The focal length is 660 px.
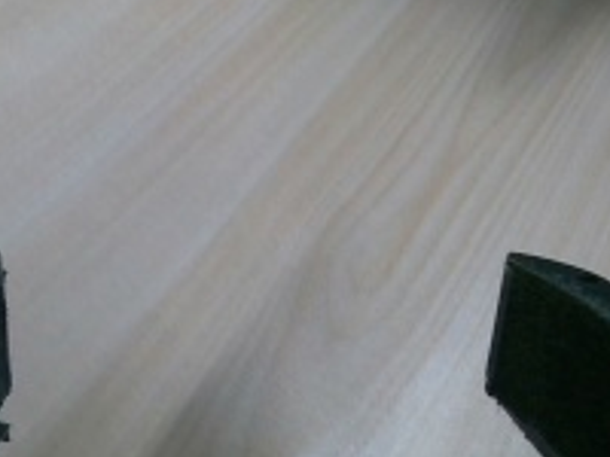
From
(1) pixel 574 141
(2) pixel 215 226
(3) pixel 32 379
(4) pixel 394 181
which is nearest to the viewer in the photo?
(3) pixel 32 379

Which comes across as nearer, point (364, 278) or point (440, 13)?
point (364, 278)

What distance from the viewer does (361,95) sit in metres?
0.196

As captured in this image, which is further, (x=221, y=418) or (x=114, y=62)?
(x=114, y=62)

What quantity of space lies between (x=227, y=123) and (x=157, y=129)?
1.9 cm

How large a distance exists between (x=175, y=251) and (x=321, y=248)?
3.7 cm

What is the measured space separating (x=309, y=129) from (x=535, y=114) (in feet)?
0.265

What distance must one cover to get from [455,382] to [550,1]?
161mm

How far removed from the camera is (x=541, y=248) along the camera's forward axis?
0.635ft

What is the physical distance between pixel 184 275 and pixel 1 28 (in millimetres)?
80

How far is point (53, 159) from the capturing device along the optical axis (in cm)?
14.6

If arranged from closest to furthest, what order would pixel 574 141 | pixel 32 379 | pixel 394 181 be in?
pixel 32 379, pixel 394 181, pixel 574 141

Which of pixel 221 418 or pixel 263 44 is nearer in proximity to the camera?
pixel 221 418

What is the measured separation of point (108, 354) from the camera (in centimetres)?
13.0

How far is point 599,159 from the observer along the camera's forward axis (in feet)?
0.730

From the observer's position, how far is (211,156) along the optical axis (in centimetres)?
16.5

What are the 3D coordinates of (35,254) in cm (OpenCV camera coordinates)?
(-5.8, 0.5, 13.4)

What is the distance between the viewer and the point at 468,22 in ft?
0.764

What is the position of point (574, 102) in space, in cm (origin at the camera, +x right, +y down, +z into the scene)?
(8.5, -4.1, 23.3)

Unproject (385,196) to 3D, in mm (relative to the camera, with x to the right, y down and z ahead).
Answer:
(20, -8, 181)

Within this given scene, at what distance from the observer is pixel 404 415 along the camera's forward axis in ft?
0.494

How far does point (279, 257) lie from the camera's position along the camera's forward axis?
0.158 metres

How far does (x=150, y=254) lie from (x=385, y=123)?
8.3 cm
